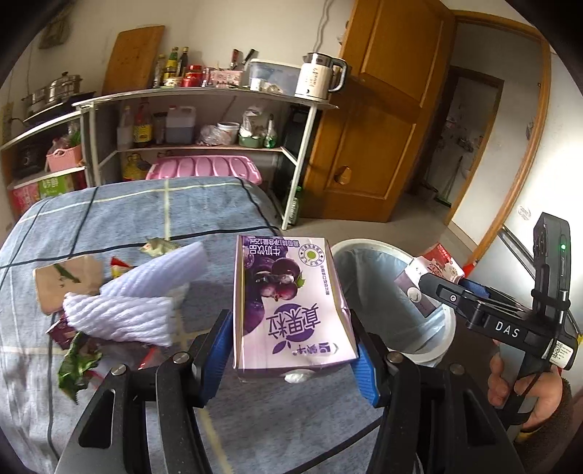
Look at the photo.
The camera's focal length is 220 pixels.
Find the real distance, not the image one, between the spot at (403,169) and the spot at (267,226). 1415 millimetres
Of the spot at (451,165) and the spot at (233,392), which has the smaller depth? the spot at (233,392)
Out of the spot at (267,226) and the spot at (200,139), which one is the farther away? the spot at (200,139)
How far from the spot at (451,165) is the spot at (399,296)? 3547 millimetres
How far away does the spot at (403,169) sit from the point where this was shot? 1348 millimetres
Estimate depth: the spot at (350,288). 439 millimetres
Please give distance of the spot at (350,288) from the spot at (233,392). 330 millimetres
